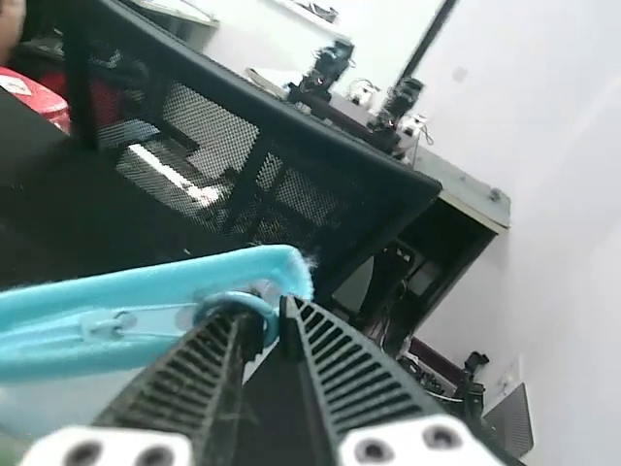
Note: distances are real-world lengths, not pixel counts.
**How much distance lies between the spot at 454,232 and the spot at 125,441, point to point?**
Approximately 57.2in

**Give the 3D distance separating the spot at 340,367 and the spot at 114,89.**
Approximately 20.0in

**Which one's nearer, the spot at 340,367 or the spot at 587,112?**
The spot at 340,367

**Relative to the camera, is the spot at 454,232 farther off than the spot at 114,89?**
Yes

**Along the camera's depth axis, how much farther is the spot at 498,55 than the spot at 18,248?**
Approximately 49.7in

**Let me check the distance from the spot at 18,248 to the spot at 498,55.**
Approximately 67.1in

